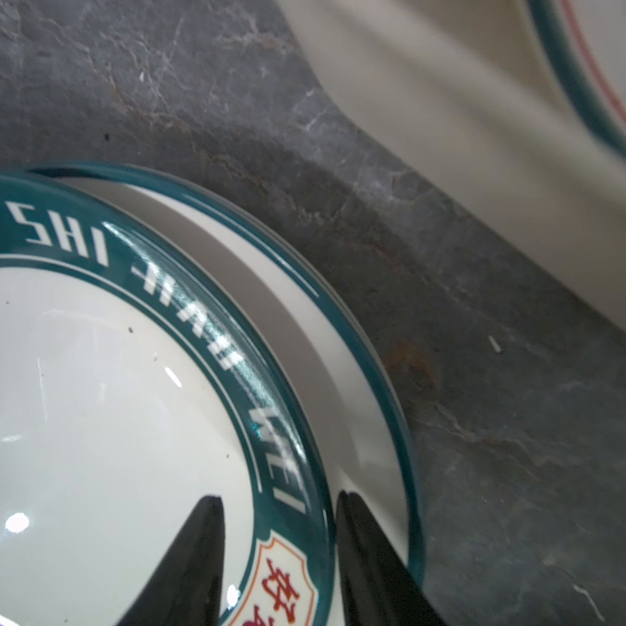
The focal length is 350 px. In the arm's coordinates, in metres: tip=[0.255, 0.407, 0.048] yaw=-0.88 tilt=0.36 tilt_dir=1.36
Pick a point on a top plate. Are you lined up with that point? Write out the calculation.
Top plate: pixel (4, 327)
Going straight down, the gripper lands at: (274, 506)
Gap right in the picture ≈ -0.094 m
Gap up in the picture ≈ 0.040 m
Picture right, in the arm's axes = (cos(yaw), sin(yaw)) = (cos(-0.88), sin(-0.88)) = (0.637, -0.771)
Picture up, in the arm's axes = (-sin(yaw), cos(yaw)) = (0.771, 0.637)
Move = gap right × picture right + gap up × picture up = -0.094 × (0.637, -0.771) + 0.040 × (0.771, 0.637) = (-0.029, 0.098) m
Target = tip + move = (0.255, 0.407) + (-0.029, 0.098) = (0.226, 0.505) m
Length of the move = √((-0.029)² + 0.098²) = 0.102 m
Lined up (within 0.02 m)? 0.102 ≥ 0.02, so no
